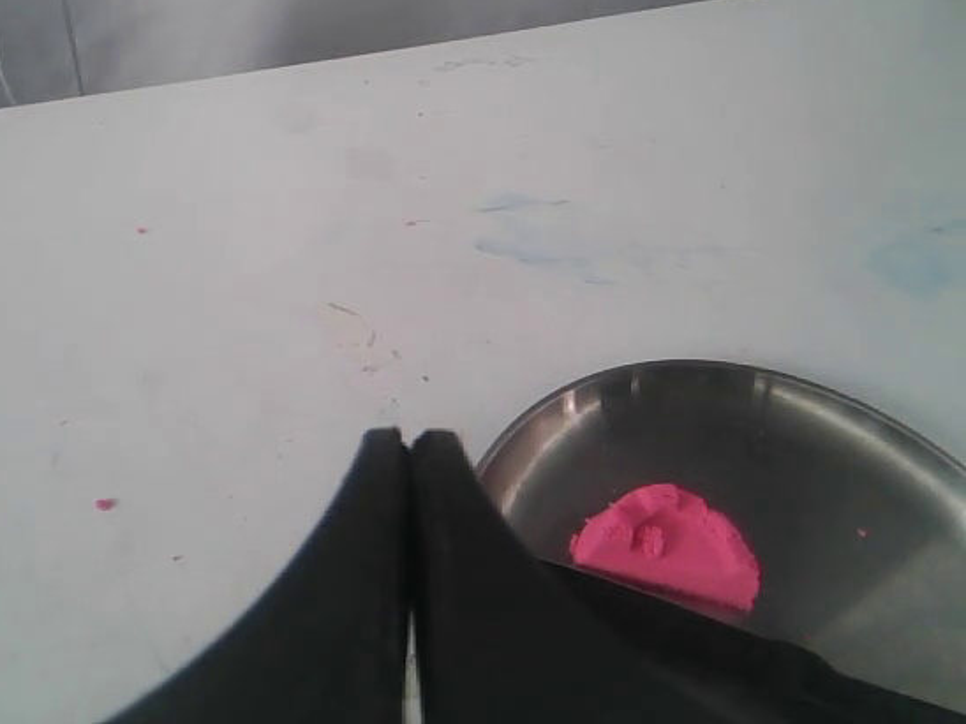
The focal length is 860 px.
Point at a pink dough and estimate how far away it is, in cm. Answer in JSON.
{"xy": [658, 538], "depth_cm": 33.1}
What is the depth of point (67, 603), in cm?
31.9
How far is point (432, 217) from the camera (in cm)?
48.2
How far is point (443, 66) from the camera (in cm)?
58.4
